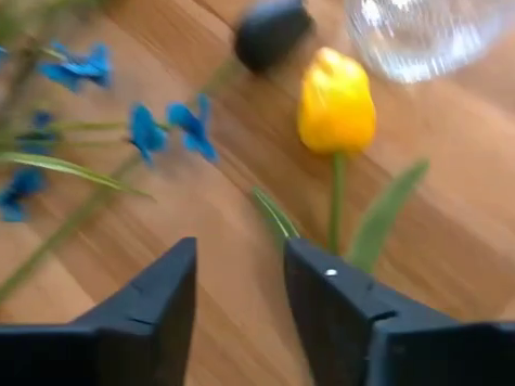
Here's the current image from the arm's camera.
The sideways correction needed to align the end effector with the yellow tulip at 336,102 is 4.8 cm to the right.
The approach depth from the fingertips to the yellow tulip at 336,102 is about 7.6 cm.
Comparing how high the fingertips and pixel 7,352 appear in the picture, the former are higher.
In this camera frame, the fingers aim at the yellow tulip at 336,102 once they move up.
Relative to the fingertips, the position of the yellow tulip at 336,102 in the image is higher.
